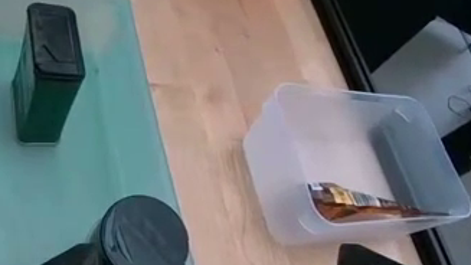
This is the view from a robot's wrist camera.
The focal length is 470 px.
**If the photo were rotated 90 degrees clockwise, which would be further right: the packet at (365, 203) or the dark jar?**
the packet

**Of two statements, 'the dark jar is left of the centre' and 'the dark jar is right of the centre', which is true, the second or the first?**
the first

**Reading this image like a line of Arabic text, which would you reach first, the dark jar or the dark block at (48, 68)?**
the dark jar

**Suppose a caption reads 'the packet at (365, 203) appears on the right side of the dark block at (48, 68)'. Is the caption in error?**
no

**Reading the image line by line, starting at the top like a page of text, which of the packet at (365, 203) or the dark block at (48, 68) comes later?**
the packet

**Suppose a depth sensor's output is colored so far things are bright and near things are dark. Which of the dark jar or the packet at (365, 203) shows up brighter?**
the packet

